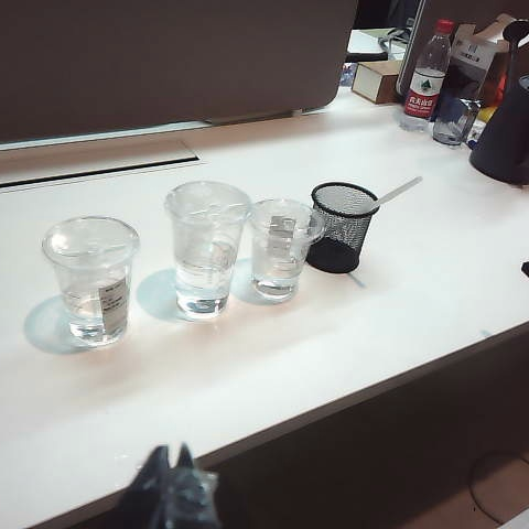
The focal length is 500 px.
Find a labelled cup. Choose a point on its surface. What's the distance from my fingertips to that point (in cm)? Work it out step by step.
Where the fingertips would meet: at (172, 466), depth ≈ 9.5 cm
Labelled cup: at (90, 250), depth ≈ 49.9 cm
Forward = object depth − fingertip depth = 49.9 − 9.5 = 40.4 cm
Right of the fingertips ≈ -12.1 cm
Down from the fingertips ≈ -5.3 cm
Total distance = √(forward² + right² + down²) = √(40.4² + (-12.1)² + (-5.3)²) = 42.5 cm
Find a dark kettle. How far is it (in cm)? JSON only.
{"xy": [511, 151], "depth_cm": 95.0}
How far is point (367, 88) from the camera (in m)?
1.316
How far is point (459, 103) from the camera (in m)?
1.086
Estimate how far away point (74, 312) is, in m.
0.532
